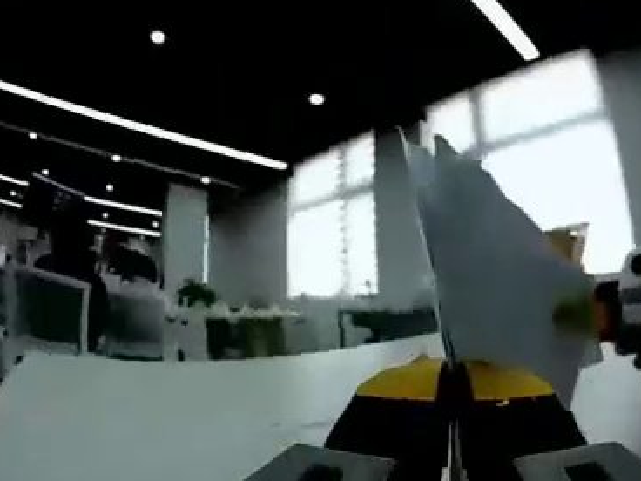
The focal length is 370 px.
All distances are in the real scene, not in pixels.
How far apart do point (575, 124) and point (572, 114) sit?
0.307 feet

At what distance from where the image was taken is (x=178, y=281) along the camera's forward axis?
555.4 cm

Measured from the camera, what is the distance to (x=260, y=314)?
12.020ft

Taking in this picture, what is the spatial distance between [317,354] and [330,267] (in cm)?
307.1

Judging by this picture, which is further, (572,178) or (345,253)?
(345,253)

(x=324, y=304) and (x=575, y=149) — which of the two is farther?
(x=324, y=304)

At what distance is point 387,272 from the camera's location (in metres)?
3.53

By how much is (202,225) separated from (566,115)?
5428 millimetres

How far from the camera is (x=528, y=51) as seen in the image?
2014mm

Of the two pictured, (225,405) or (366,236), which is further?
(366,236)

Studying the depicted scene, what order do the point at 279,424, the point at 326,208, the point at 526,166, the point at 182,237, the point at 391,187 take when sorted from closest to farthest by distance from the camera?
the point at 279,424 → the point at 526,166 → the point at 391,187 → the point at 326,208 → the point at 182,237

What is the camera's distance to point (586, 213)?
6.705 ft

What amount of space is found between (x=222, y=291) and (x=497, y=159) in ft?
18.71

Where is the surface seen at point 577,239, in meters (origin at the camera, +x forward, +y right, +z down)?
(1.444, 1.208, 0.026)

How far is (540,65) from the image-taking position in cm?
235.6

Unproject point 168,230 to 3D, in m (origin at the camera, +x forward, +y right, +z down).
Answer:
(5.555, -2.490, -0.070)

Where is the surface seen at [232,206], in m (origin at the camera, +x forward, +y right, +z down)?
(6.946, -1.721, -0.592)

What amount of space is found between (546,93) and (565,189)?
2.728ft

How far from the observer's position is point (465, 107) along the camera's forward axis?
2.96m

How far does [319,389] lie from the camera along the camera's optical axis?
0.74 m

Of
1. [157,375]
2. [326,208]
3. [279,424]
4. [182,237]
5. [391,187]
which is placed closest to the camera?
[279,424]

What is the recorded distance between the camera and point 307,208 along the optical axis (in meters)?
4.79

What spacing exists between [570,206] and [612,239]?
0.41 meters
